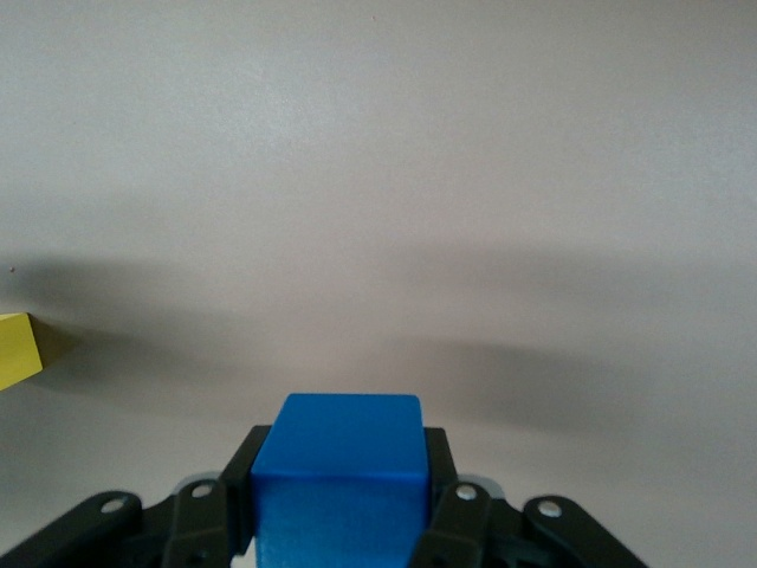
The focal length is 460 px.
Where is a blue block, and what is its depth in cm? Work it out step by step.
Position in the image: (340, 468)
Endpoints: (252, 481), (428, 481)
Apparent size = 428 - 252 = 176 px
True size ~ 4.8 cm
Depth = focal length * true size / apparent size = 460 * 4.8 / 176 = 12.5 cm
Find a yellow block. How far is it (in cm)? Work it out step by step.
Position in the image: (19, 354)
Endpoints: (21, 314), (21, 380)
Apparent size = 380 - 314 = 66 px
True size ~ 5.2 cm
Depth = focal length * true size / apparent size = 460 * 5.2 / 66 = 36.2 cm
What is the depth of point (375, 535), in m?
0.129
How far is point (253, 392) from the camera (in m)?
0.360
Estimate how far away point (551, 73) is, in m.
0.292
